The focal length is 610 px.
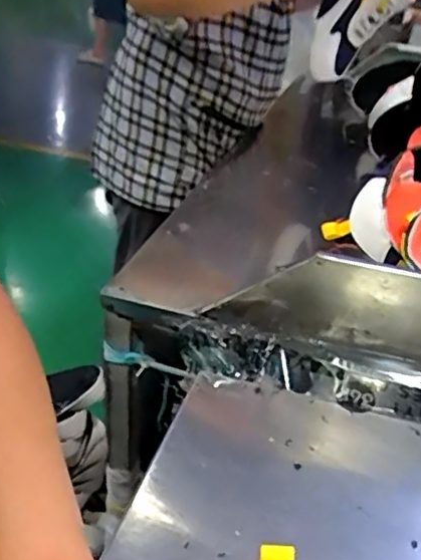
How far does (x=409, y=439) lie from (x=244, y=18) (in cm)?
78.6

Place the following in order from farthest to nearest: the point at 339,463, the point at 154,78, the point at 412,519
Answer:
the point at 154,78, the point at 339,463, the point at 412,519

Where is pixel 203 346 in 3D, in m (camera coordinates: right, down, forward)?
(-0.007, 0.066, 0.600)

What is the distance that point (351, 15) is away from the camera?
35.94 inches

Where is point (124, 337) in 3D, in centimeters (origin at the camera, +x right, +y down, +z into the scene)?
(-9.0, 6.1, 64.3)

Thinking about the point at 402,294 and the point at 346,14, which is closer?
the point at 402,294

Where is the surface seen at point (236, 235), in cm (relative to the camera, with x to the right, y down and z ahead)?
(4.9, -8.0, 114.6)

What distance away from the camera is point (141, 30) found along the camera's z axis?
104.9cm

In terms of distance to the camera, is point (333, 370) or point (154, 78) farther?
point (154, 78)

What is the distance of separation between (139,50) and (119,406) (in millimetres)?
619

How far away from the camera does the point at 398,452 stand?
1.556 feet

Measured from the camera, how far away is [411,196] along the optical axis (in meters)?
0.747

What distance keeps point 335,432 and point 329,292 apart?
11.9 cm

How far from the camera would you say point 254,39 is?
106.0cm

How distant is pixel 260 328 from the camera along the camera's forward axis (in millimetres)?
578

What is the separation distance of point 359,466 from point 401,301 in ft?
0.475

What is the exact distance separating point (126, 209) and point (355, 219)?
0.518m

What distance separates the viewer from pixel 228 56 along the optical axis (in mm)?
1044

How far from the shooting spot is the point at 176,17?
3.303ft

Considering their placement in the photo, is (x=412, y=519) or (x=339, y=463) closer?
(x=412, y=519)

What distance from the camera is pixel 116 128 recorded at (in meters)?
1.097

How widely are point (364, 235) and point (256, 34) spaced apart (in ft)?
1.627

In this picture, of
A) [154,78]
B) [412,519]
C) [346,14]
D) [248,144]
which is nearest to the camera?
[412,519]
